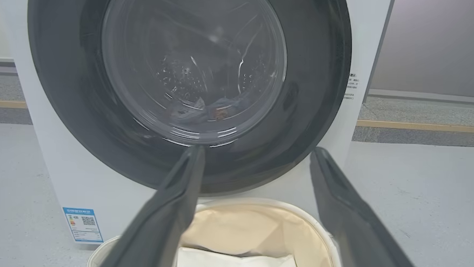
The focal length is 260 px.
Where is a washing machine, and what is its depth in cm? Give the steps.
Pixel: (193, 39)
Edge pixels: (22, 89), (364, 89)
Span in pixels = 364 - 22 = 342 px
Real span ≈ 58.1 cm
Distance from the camera = focal length × real span / span in pixels = 260 × 58.1 / 342 = 44.2 cm
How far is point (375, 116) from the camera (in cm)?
121.0
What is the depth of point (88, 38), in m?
0.40
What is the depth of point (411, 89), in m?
1.45
